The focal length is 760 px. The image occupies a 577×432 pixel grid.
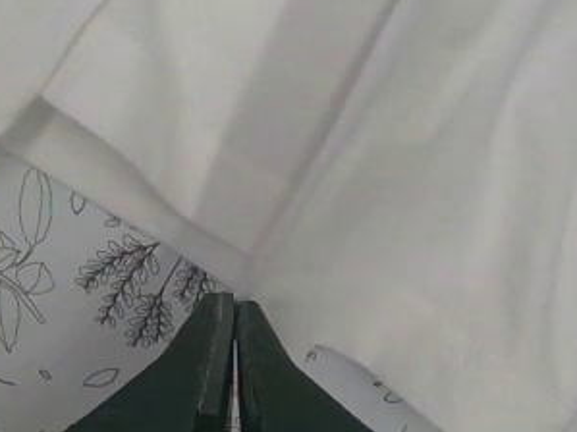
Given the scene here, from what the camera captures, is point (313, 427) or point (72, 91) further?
point (72, 91)

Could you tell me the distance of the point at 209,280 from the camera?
0.621 feet

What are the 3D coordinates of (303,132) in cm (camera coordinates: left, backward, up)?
(-0.3, -18.2, 2.0)

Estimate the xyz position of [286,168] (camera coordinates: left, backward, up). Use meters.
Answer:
(0.001, -0.183, 0.011)

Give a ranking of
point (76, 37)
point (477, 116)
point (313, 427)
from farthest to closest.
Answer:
point (477, 116), point (76, 37), point (313, 427)

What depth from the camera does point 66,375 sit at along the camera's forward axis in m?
0.194

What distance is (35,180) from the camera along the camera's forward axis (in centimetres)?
18.4

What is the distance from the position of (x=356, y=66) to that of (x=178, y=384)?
0.104 meters

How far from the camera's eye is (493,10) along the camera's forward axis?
17.3 centimetres

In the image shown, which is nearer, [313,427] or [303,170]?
[313,427]

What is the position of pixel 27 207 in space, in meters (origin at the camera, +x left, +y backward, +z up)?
(0.065, -0.185, 0.002)

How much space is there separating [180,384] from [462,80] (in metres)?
0.110

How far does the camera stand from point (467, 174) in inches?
7.05

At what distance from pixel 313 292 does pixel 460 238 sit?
0.122ft

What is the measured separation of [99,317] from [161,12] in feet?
0.254

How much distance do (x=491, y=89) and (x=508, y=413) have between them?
7.7 centimetres

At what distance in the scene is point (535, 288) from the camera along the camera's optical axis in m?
0.182

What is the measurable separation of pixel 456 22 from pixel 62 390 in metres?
0.134

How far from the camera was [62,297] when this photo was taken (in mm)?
190

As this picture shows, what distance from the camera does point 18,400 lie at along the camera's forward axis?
0.195 meters

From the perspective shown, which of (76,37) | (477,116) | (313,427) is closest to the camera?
(313,427)

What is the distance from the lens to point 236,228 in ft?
0.611
